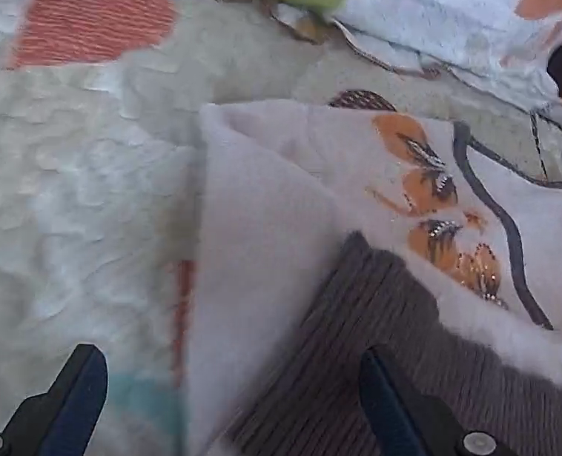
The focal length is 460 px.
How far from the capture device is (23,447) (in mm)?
66

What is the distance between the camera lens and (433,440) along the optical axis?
79 millimetres

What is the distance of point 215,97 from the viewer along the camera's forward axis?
0.209 m

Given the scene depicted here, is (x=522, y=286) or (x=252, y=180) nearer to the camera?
(x=252, y=180)

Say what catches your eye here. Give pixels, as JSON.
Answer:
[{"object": "grey ribbed band", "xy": [313, 402]}]

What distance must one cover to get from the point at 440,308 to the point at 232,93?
0.448 ft

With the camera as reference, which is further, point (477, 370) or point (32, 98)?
point (32, 98)

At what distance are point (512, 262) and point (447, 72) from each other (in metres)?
0.145

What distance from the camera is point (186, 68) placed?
0.693 ft

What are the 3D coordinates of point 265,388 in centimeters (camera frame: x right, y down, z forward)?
(-0.4, 4.2, 11.4)

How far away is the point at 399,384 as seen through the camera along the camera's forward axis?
99 millimetres

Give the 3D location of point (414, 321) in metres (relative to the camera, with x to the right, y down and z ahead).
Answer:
(0.044, 0.030, 0.143)

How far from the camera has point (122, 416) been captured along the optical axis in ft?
0.429

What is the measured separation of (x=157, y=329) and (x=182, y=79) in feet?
0.398

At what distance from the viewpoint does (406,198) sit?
0.696 ft

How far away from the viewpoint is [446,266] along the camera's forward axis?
193mm

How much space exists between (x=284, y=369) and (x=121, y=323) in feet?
0.204
